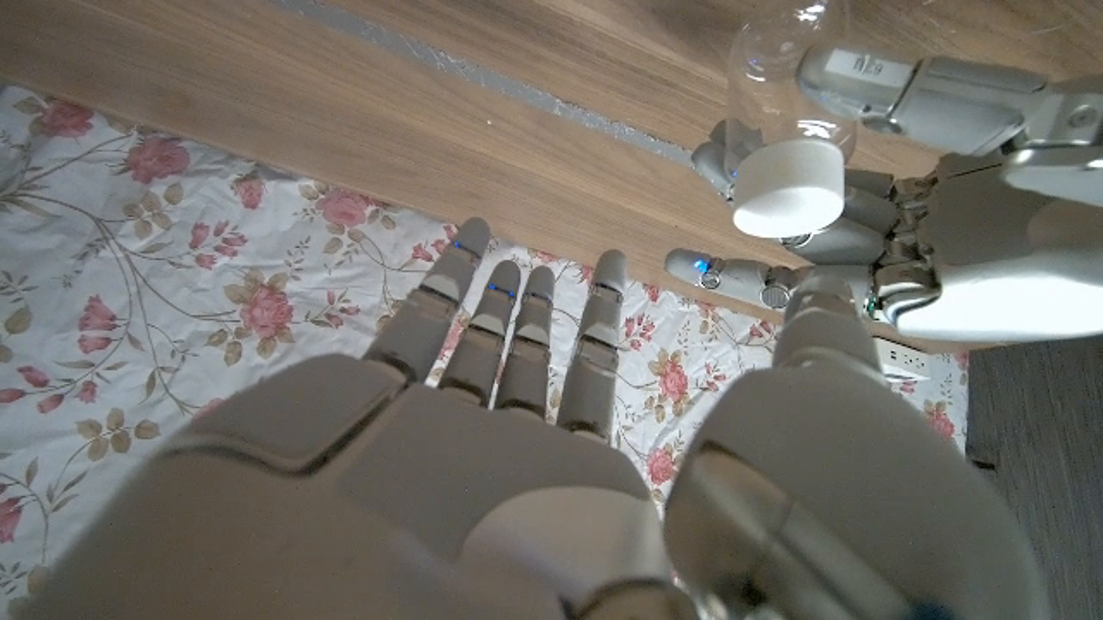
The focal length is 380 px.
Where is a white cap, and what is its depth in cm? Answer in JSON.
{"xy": [786, 192], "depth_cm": 13.8}
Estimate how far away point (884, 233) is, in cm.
17.8
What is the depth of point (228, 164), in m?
0.467
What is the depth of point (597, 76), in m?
0.294
